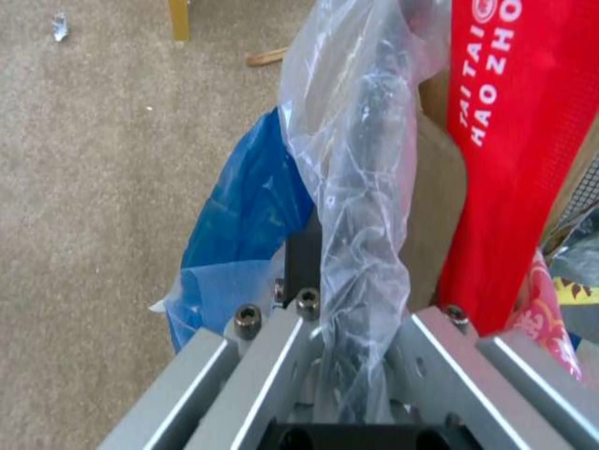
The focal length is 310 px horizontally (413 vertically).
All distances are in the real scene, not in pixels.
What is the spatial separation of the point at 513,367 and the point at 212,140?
1.469 ft

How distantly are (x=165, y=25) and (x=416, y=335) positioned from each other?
573 mm

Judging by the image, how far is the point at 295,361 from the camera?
8.3 cm

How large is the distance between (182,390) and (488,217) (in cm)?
10.0

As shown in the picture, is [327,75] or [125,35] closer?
[327,75]

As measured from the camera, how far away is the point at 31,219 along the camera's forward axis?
383 mm

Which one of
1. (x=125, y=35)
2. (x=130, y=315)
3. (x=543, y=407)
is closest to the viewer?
(x=543, y=407)

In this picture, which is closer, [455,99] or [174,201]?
[455,99]

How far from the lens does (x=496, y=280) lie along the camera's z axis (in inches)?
4.32

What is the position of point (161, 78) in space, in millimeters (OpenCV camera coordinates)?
(-217, -177, 479)

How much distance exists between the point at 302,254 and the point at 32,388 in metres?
0.374

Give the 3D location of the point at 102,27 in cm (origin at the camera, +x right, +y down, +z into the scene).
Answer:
(-31.8, -24.3, 48.8)

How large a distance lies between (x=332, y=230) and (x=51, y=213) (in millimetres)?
441

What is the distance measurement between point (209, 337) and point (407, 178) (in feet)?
0.238

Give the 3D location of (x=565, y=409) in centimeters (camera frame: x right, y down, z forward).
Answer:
(5.6, 2.8, 6.3)

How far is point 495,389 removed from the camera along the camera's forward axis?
65 millimetres

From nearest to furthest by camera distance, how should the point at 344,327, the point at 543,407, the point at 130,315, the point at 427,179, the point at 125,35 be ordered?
1. the point at 543,407
2. the point at 344,327
3. the point at 427,179
4. the point at 130,315
5. the point at 125,35

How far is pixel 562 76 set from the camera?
0.229 feet

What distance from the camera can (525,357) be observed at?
0.241 feet

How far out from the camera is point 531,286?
0.129m

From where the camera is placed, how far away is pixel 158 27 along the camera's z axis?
508mm

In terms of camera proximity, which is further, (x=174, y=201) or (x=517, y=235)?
(x=174, y=201)

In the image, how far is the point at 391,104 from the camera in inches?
4.09
